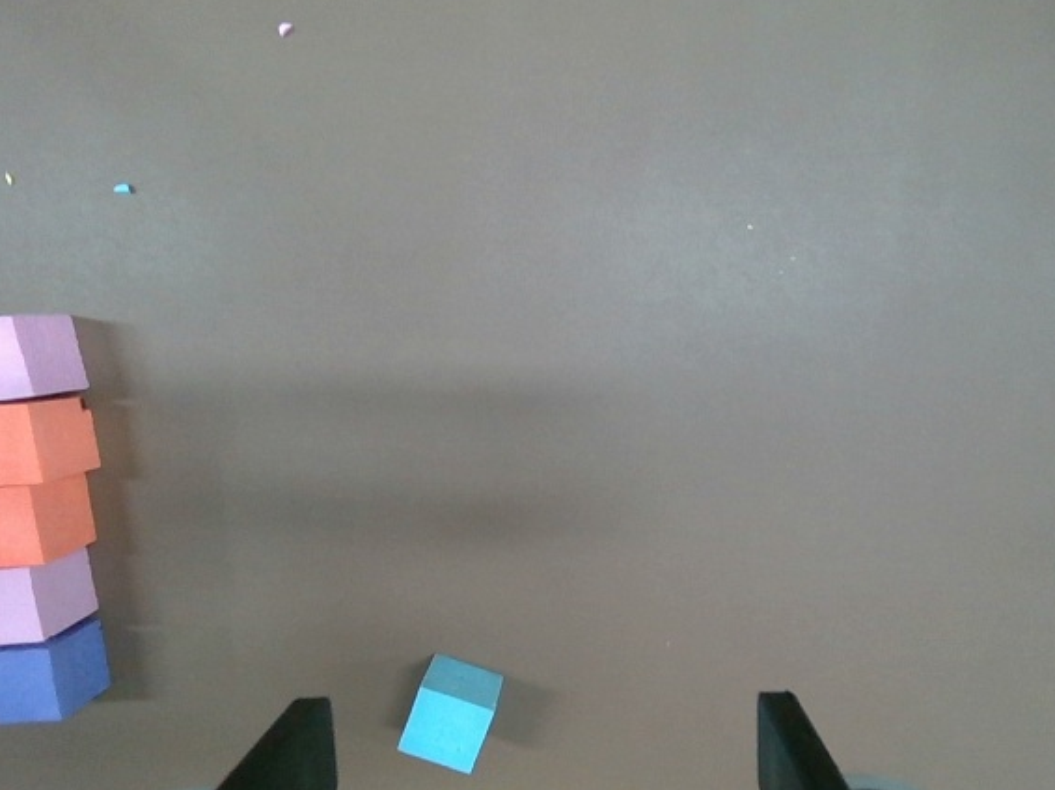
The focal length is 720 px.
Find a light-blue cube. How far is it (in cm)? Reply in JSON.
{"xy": [455, 703], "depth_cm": 55.8}
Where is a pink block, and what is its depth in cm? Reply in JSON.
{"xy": [41, 600], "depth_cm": 54.4}
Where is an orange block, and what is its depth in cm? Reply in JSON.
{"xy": [45, 442], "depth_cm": 52.9}
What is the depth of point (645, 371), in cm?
57.0
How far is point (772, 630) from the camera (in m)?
0.606
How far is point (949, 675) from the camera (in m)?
0.613
